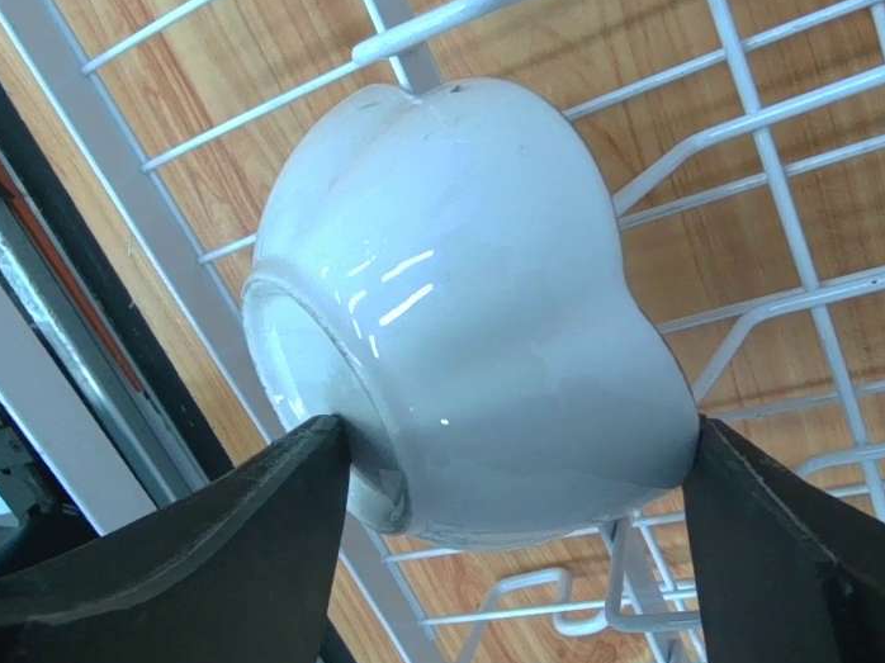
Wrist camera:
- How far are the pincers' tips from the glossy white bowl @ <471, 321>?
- approx. 38 mm
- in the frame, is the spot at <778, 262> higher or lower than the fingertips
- higher
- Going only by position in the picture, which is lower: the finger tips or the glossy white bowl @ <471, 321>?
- the finger tips
